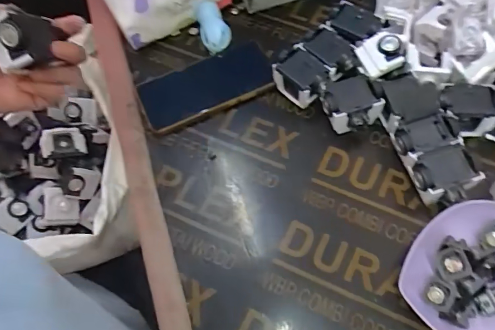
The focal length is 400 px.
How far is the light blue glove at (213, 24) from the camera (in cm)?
49.0
